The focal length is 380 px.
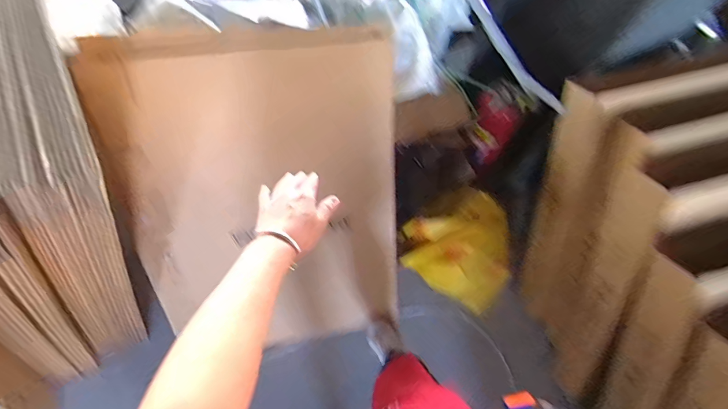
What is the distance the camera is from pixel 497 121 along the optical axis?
1.263 m

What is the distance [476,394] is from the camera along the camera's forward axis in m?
1.414

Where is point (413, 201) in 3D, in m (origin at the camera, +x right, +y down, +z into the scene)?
(0.203, -0.011, 1.528)

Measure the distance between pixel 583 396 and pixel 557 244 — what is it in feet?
1.837

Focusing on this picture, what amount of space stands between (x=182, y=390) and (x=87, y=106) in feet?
2.789

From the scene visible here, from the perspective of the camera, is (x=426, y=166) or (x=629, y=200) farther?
(x=426, y=166)

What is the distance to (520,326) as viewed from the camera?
134.7 cm

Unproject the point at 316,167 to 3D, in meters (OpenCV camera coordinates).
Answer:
(-0.127, -0.099, 1.013)

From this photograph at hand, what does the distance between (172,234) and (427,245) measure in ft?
2.636

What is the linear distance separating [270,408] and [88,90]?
3.507 feet

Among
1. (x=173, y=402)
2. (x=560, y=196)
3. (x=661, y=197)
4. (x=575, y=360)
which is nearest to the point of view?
(x=173, y=402)

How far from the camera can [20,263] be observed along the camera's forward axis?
2.290ft

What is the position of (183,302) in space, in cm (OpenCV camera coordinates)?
(-55.7, 30.2, 116.2)

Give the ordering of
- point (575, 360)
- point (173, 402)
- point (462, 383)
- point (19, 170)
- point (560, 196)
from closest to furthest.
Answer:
point (173, 402), point (19, 170), point (560, 196), point (575, 360), point (462, 383)

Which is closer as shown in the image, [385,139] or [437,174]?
[385,139]

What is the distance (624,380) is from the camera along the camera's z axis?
0.981 meters

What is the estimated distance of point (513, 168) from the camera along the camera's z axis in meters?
1.346

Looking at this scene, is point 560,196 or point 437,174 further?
point 437,174

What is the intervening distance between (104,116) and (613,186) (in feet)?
4.027

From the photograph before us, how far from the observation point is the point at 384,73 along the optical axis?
94.4cm

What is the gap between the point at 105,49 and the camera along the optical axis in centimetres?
82.5

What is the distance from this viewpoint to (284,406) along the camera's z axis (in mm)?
1278

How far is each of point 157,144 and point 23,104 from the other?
288mm
